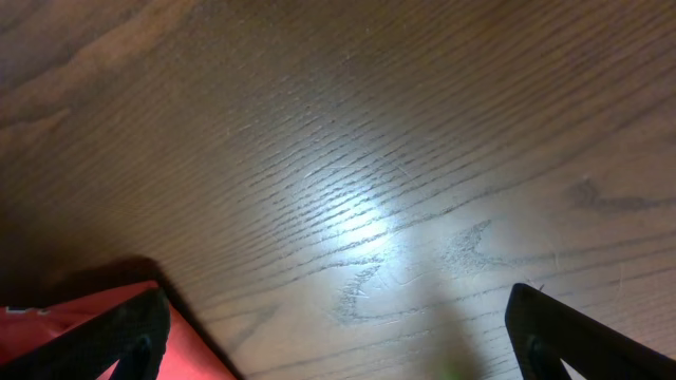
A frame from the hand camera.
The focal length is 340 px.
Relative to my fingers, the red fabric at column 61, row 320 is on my left.
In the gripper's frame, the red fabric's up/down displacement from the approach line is 4.1 in down.
